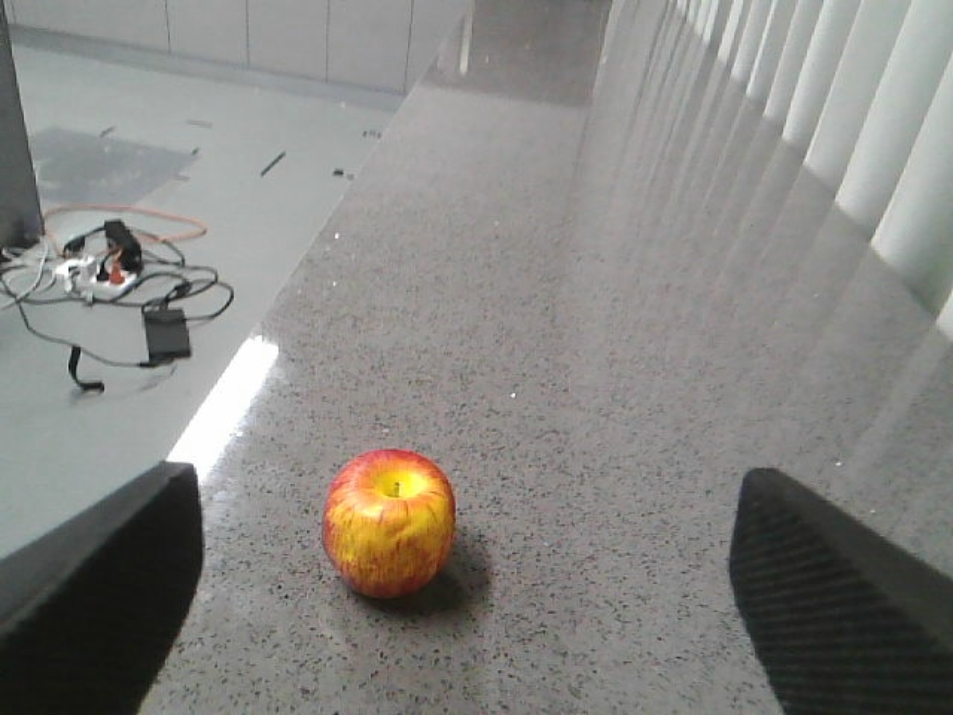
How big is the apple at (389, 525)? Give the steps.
Physical span: about 7.7 cm
Edges: (389, 450), (389, 598)
Apparent span = 598 - 450 = 148 px
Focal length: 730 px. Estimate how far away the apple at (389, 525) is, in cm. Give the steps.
Depth = focal length * physical span / apparent span = 730 * 7.7 / 148 = 38.0 cm
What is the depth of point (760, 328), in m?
0.730
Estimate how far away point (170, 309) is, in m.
2.071
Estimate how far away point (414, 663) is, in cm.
37.7
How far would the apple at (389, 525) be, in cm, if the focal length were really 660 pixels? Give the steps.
Depth = focal length * physical span / apparent span = 660 * 7.7 / 148 = 34.3 cm
